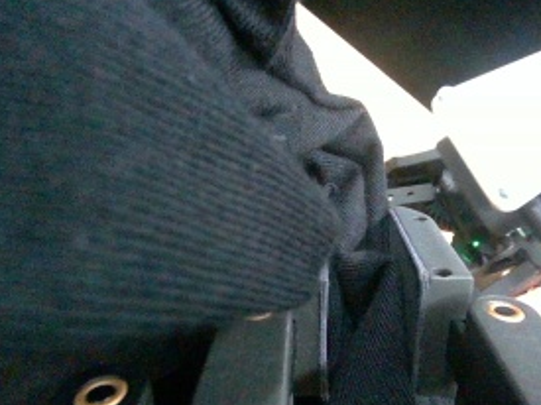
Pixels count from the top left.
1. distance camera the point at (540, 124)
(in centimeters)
14.8
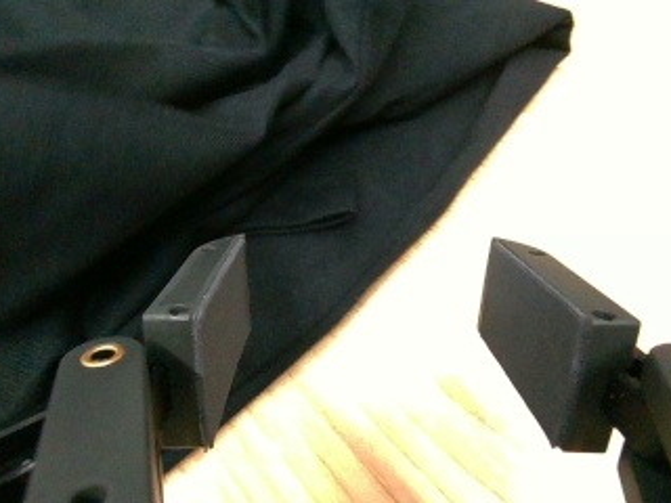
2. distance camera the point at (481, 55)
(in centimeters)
16.5
